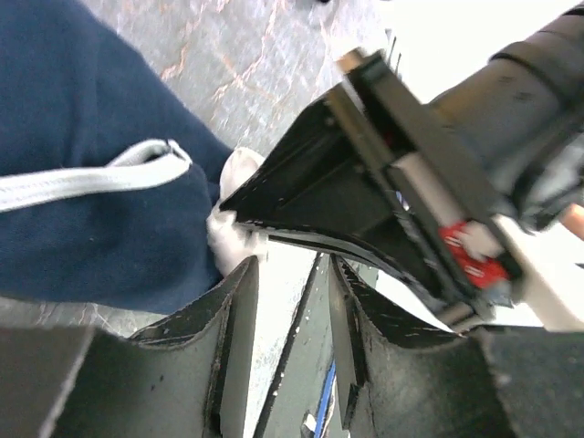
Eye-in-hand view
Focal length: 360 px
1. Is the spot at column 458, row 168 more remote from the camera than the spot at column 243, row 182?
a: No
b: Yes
a
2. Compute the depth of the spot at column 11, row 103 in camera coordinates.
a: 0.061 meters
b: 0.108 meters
b
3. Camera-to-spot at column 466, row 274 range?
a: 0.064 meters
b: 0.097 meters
b
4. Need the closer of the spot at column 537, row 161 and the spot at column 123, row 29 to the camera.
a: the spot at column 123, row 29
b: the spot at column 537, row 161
b
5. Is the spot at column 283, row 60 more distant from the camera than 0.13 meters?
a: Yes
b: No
a
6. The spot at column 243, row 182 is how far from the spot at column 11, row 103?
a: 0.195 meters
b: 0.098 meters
b
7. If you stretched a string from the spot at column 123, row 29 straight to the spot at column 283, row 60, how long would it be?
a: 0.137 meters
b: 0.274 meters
a
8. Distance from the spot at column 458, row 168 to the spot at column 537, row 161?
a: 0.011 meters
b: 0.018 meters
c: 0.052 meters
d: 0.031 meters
d
